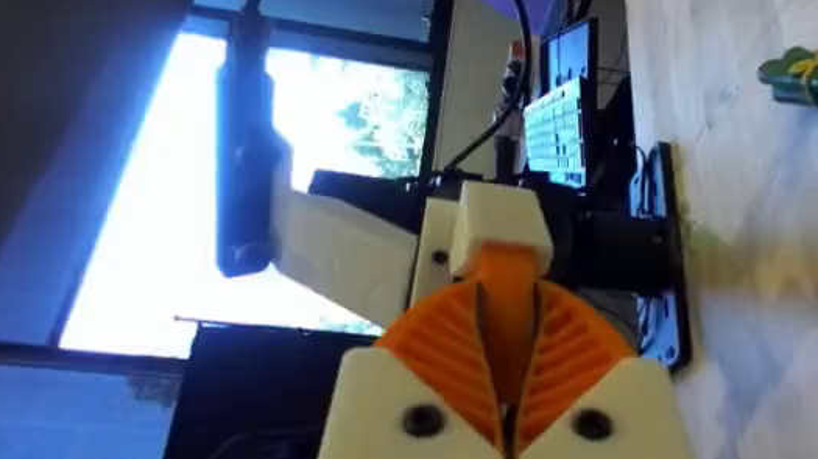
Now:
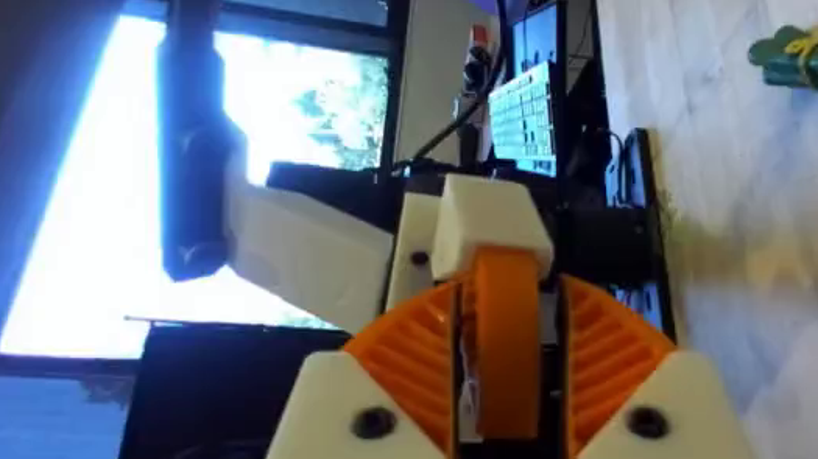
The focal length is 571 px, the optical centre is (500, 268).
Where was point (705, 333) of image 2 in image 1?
[717, 338]
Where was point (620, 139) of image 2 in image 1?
[644, 152]
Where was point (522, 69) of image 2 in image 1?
[556, 84]
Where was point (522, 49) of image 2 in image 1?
[556, 64]
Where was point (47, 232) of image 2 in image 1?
[107, 235]
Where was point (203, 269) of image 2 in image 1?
[251, 267]
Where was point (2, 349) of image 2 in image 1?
[62, 344]
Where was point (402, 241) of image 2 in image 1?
[424, 242]
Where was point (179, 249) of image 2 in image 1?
[231, 248]
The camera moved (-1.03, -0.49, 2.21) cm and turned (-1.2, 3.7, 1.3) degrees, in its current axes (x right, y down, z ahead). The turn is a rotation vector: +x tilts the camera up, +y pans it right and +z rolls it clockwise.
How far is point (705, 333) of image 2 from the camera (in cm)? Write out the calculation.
Match in image 1: (717, 338)
Lens distortion: small
With the camera's turn undone = (717, 338) rotated by (1.2, -3.7, -1.3) degrees = (677, 320)
Parallax in x = 677 - 705 = -28 px
Pixels from centre = 677 - 500 = 177 px
Depth = (focal length · move right - pixels from centre · move ahead) / parallax = (571 · (-1.03) - 177 · 2.21) / (-28) = (-588.13 - 391.17) / (-28) = -979.3 / (-28) = 35.0 cm
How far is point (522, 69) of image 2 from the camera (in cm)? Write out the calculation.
Match in image 1: (556, 84)
Lens distortion: small
With the camera's turn undone = (556, 84) rotated by (1.2, -3.7, -1.3) degrees = (515, 71)
Parallax in x = 515 - 522 = -7 px, too small to triangulate
Depth ≈ 94.2 cm
